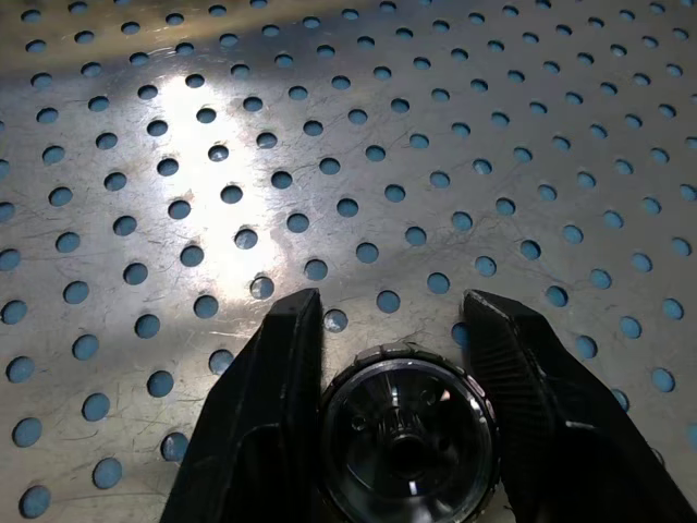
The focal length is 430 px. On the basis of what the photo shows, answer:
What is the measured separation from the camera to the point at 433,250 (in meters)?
0.115

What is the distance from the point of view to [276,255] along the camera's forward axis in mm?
111

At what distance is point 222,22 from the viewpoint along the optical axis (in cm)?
14.3

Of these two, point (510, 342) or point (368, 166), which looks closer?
point (510, 342)

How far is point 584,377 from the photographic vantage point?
0.213 feet

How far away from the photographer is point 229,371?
7.0 cm

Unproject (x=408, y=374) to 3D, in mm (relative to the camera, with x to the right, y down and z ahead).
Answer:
(12, 21, 83)

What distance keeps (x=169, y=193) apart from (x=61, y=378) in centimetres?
5.2

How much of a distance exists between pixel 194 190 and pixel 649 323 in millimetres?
125

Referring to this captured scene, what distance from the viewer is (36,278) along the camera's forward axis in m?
0.105

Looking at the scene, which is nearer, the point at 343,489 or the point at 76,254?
the point at 343,489

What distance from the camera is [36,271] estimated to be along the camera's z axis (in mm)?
105

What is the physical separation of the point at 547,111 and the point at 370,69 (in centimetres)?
5.8

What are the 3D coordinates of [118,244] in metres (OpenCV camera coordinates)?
(-0.058, -0.006, 0.109)

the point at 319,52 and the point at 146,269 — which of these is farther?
the point at 319,52

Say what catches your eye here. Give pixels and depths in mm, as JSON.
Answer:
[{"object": "roller", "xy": [405, 423], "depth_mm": 78}]

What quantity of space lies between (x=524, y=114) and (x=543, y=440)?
0.108 m

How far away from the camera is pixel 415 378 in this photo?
3.27 inches
